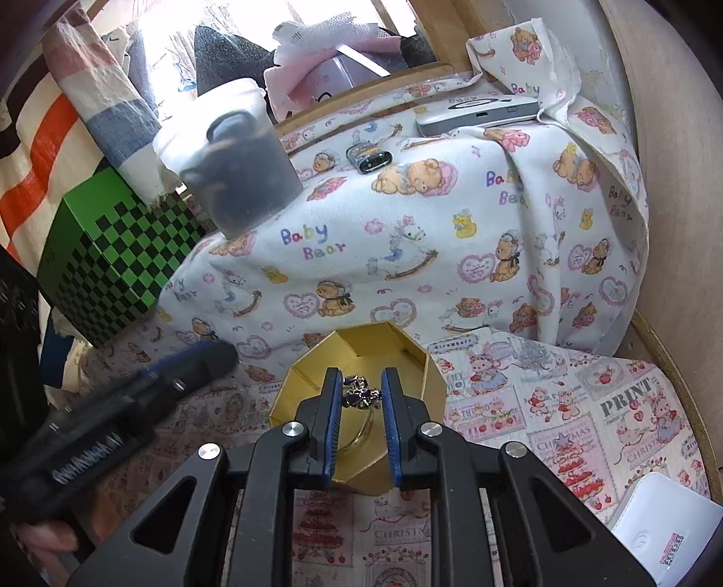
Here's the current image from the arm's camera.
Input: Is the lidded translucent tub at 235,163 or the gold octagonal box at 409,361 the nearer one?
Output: The lidded translucent tub is closest.
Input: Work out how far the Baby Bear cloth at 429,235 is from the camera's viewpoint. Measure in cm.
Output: Around 16.2 cm.
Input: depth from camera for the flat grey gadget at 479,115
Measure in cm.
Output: Roughly 14.7 cm.
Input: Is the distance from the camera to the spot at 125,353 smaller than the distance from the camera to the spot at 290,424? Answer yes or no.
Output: no
